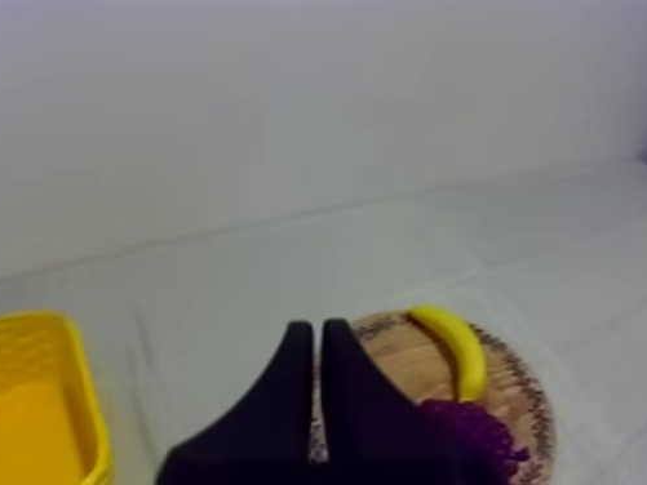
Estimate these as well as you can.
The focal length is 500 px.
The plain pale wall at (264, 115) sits 68.1 cm from the camera.
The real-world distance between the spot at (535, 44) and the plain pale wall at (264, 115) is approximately 51.8 cm.
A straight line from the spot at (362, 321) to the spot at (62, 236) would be 44.8 cm long.
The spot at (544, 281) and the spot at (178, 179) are 60.2 cm apart.
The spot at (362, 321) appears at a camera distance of 68.7 cm.
